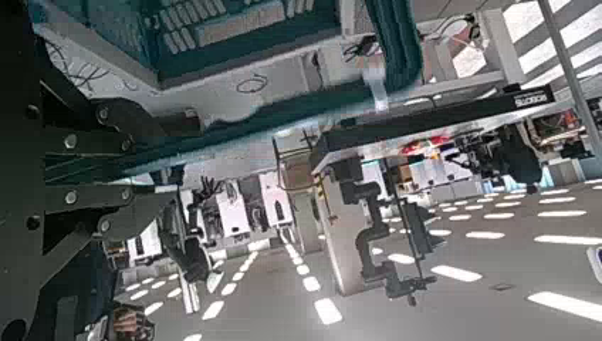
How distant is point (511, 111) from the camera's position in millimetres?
1474

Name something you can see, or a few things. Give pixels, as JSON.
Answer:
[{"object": "handle", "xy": [399, 46]}]

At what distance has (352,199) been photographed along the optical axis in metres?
1.76

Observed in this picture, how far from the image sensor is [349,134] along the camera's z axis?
140.0 cm

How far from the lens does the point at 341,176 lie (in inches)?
66.38

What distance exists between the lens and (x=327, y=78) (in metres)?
1.48

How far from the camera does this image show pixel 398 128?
1417 mm

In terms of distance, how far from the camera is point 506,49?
158.5 cm

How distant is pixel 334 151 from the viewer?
4.556 feet
